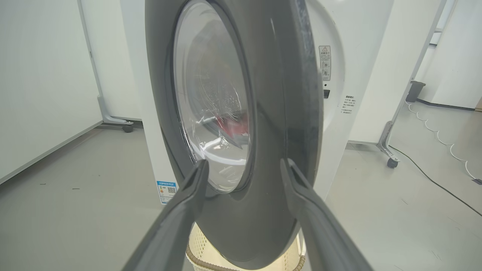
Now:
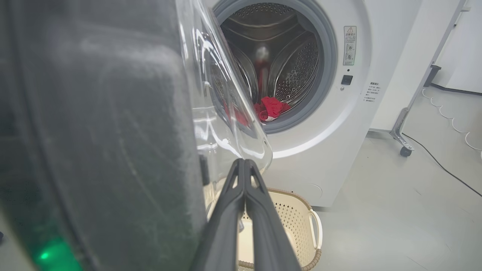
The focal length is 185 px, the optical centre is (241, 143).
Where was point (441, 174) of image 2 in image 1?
[428, 185]
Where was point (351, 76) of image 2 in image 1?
[328, 91]
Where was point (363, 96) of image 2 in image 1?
[341, 108]
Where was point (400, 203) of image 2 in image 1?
[388, 214]
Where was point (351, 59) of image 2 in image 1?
[327, 75]
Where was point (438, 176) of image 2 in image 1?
[425, 187]
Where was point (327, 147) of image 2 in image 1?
hidden
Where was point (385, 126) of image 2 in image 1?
[371, 139]
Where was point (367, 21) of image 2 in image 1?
[339, 41]
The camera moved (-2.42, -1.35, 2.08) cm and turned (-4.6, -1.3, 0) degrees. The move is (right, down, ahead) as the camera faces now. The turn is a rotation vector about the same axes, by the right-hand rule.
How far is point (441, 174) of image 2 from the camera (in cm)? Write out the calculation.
In image 1: (428, 185)
Lens distortion: too large to triangulate
Estimated depth: about 94.0 cm
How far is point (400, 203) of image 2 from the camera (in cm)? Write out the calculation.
In image 1: (388, 214)
Lens distortion: too large to triangulate
Estimated depth: about 77.6 cm
